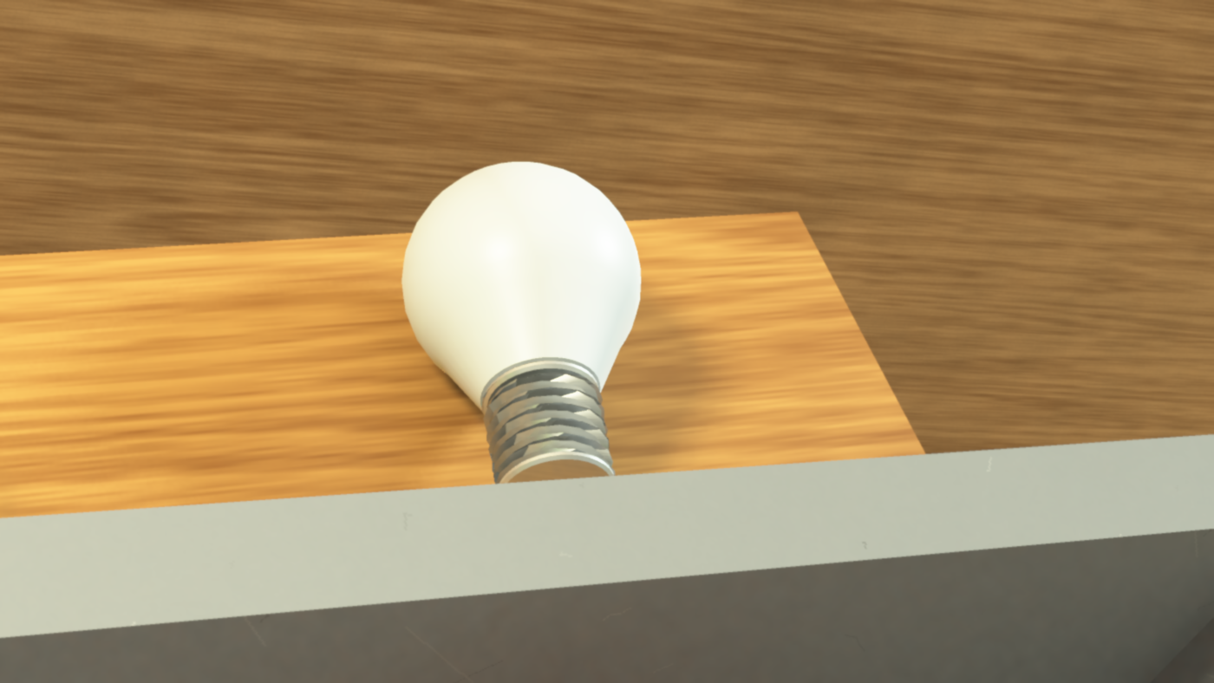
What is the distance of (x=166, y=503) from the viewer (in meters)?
0.429

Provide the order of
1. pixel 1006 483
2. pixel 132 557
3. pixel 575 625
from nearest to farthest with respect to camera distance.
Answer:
pixel 132 557
pixel 575 625
pixel 1006 483

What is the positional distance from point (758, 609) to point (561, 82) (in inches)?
20.54

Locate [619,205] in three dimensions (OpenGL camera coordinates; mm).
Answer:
(4, 40, -933)

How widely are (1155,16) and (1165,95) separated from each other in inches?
1.61

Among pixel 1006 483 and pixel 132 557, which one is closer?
pixel 132 557

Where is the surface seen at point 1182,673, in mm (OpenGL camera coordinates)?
(77, -44, -427)

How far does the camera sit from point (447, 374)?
1.491ft

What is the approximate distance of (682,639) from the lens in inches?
14.50

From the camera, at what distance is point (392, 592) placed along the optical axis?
33.6 centimetres

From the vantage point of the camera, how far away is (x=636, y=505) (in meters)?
0.359

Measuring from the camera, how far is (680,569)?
1.166 feet

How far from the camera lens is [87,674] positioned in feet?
1.065

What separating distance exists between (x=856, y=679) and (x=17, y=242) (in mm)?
519

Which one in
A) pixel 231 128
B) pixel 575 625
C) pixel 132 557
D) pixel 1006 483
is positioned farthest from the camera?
pixel 231 128

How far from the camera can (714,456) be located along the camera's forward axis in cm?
47.7

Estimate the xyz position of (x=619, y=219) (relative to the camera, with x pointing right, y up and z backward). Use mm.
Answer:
(2, 17, -454)

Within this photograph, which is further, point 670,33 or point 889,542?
point 670,33

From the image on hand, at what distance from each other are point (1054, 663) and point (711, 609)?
0.226 feet

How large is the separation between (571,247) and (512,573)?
10.6 centimetres

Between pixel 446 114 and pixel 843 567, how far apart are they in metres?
0.522

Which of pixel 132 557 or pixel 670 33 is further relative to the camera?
pixel 670 33

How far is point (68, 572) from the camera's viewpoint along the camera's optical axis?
32.1cm
